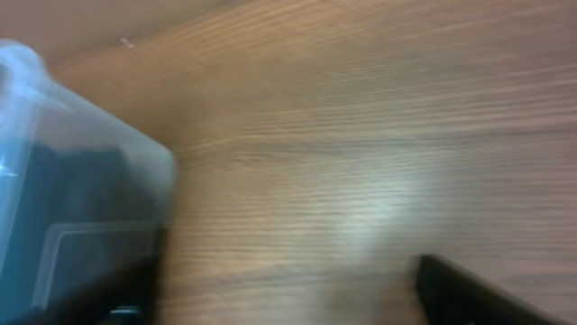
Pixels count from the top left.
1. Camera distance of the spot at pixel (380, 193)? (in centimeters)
I'd estimate 20.6 centimeters.
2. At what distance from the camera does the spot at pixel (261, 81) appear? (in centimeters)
About 26.2 centimeters from the camera.
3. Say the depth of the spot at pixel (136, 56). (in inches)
Somewhere near 12.8 inches.
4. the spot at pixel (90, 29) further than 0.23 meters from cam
yes
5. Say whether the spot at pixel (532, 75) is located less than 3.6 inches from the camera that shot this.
no
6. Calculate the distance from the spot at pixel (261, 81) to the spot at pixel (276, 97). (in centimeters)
Roughly 2.2 centimeters.
